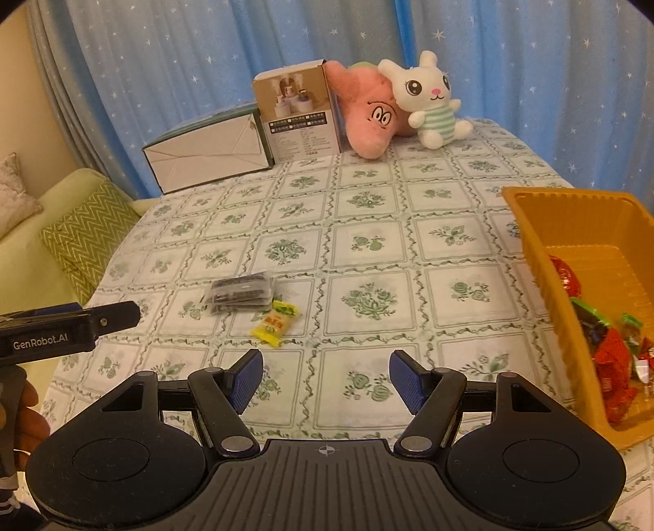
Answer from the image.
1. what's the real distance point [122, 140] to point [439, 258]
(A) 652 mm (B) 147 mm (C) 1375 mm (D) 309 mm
(C)
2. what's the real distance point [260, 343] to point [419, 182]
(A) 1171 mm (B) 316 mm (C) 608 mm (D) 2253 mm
(B)
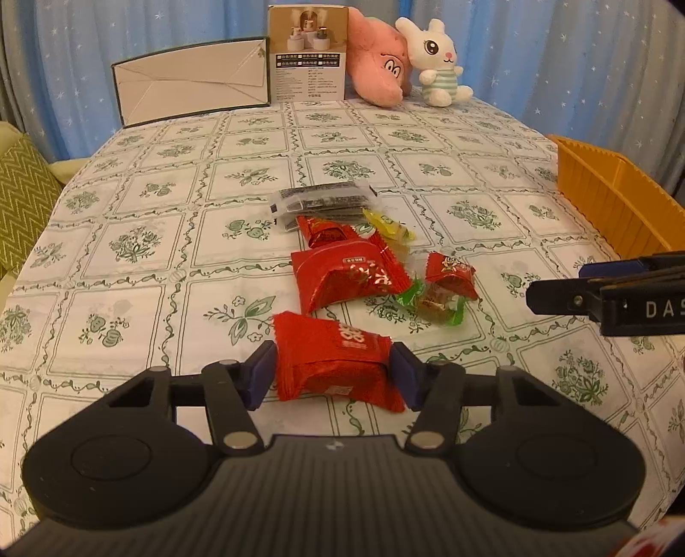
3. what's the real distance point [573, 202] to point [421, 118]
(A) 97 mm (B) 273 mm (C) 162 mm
(B)
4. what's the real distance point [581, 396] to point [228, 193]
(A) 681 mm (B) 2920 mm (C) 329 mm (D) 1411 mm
(C)
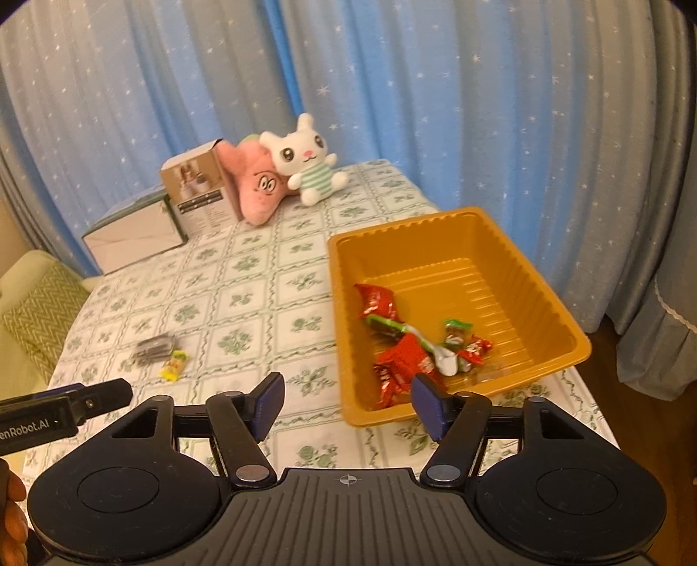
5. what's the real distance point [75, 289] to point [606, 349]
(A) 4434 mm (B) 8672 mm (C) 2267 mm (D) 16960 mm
(C)
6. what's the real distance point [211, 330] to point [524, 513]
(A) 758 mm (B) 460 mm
(B)
